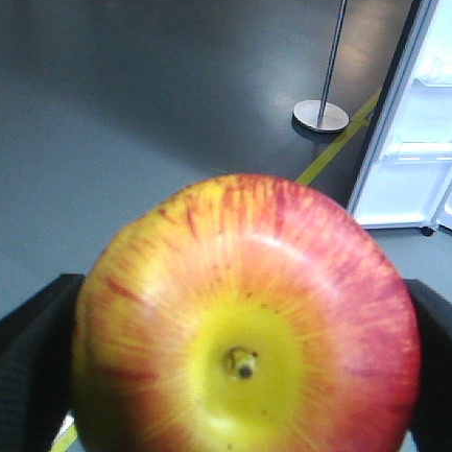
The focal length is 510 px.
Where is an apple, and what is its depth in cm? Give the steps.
Location: (244, 306)
Edges: (75, 313), (414, 313)
Apparent span = 414 - 75 = 339 px
Actual span ~ 6.6 cm
Depth = focal length * actual span / apparent span = 510 * 6.6 / 339 = 9.9 cm
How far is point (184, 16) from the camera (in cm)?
326.9
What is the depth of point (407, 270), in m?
1.756
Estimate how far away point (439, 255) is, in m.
1.844
